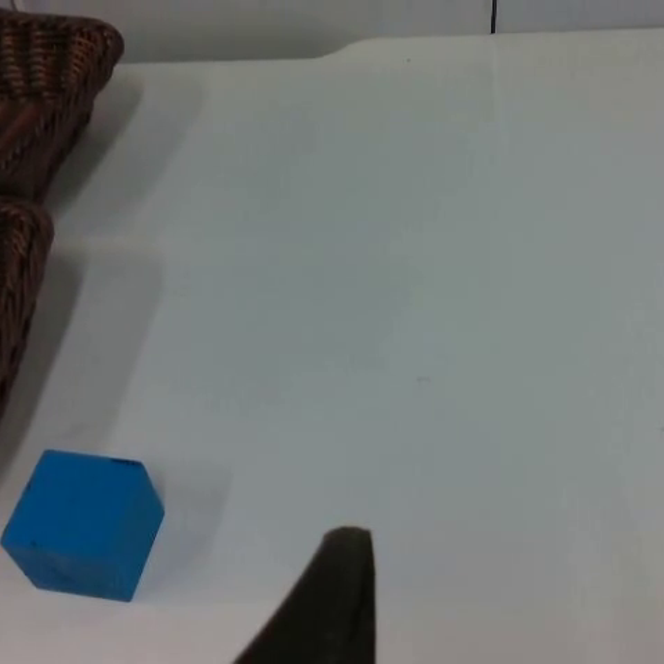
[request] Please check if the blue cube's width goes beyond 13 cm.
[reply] No.
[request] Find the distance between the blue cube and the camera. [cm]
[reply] 38.0 cm.
